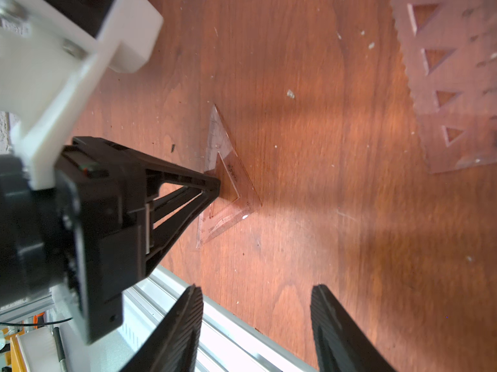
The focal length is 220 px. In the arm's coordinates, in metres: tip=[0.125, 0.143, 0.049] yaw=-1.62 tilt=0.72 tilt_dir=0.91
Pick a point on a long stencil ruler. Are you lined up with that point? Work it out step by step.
Long stencil ruler: at (465, 89)
Spot straight below the gripper: (304, 262)
Gap right in the image ≈ 0.067 m
Gap up in the image ≈ 0.083 m
Image right, in the arm's axes = (cos(yaw), sin(yaw)) = (cos(-1.62), sin(-1.62)) = (-0.049, -0.999)
Image up, in the arm's axes = (-sin(yaw), cos(yaw)) = (0.999, -0.049)
Move = gap right × image right + gap up × image up = 0.067 × (-0.049, -0.999) + 0.083 × (0.999, -0.049) = (0.080, -0.071) m
New position = tip + move = (0.125, 0.143) + (0.080, -0.071) = (0.205, 0.072) m
Length of the move = √(0.080² + (-0.071)²) = 0.107 m
Lined up (within 0.02 m)? 0.107 ≥ 0.02, so no
